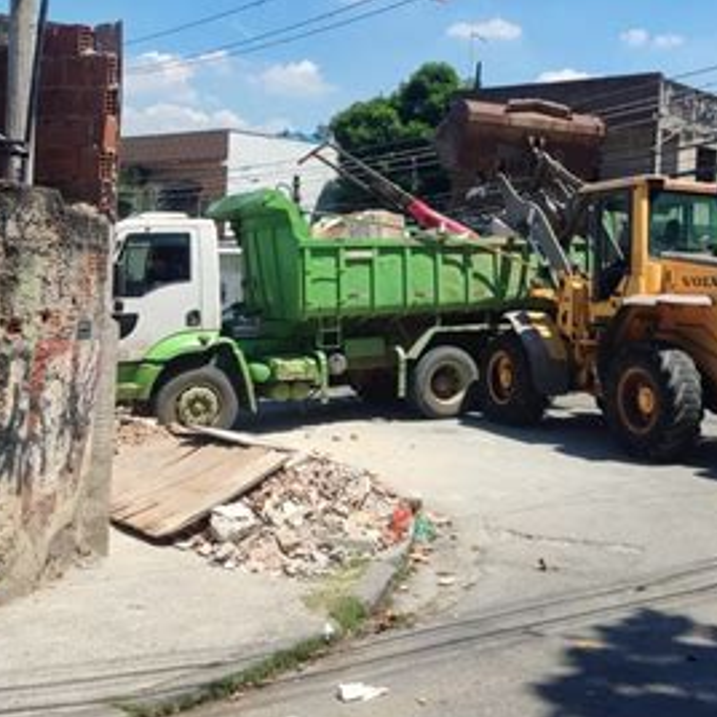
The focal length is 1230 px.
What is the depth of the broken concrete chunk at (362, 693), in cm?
562.9
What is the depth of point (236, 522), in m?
8.38
